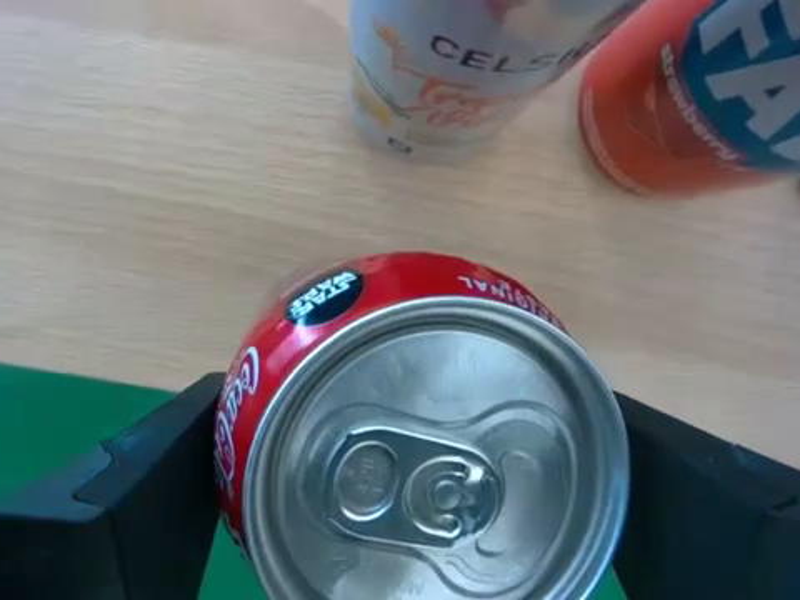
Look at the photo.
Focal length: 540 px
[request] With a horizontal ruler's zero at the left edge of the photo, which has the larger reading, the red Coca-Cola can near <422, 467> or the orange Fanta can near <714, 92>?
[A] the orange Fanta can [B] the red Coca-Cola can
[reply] [A] the orange Fanta can
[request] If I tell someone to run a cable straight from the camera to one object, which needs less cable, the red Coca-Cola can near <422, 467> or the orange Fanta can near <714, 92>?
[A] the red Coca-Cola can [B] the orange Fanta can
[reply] [A] the red Coca-Cola can
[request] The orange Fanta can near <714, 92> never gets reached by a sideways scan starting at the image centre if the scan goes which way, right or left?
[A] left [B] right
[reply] [A] left
